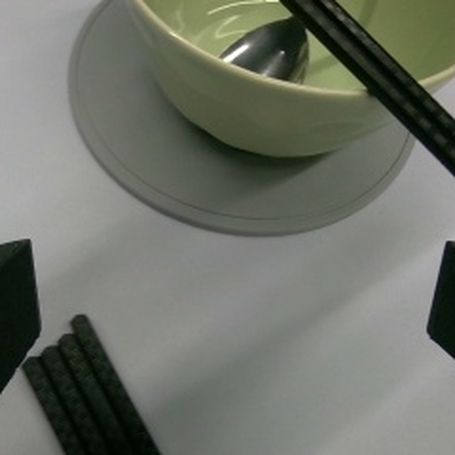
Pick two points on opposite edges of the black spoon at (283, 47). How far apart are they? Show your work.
Actual size ≈ 2.6 cm
Edge pixels: (241, 37), (307, 53)
Apparent size = √((307 − 241)² + (53 − 37)²) = 68 px
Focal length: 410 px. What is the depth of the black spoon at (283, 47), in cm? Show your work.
Distance from the camera = focal length × actual size ÷ apparent size = 410 × 2.6 ÷ 68 = 15.7 cm
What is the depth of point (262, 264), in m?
0.16
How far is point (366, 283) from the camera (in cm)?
15.8
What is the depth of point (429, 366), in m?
0.15
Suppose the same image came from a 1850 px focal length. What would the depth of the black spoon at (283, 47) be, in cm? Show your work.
Distance from the camera = focal length × actual size ÷ apparent size = 1850 × 2.6 ÷ 68 = 70.7 cm
